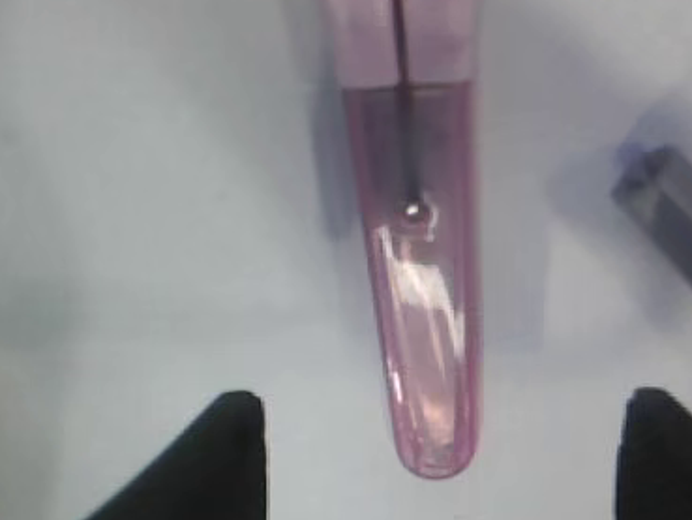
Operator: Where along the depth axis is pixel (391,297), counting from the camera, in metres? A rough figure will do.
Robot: Roughly 0.15 m
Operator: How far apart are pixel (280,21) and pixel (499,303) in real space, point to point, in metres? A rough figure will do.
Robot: Roughly 0.06 m
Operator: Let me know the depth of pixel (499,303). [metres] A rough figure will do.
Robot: Roughly 0.15 m
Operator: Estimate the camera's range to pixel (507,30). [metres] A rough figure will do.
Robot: Roughly 0.13 m
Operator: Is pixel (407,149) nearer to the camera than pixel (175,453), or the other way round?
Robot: Pixel (175,453)
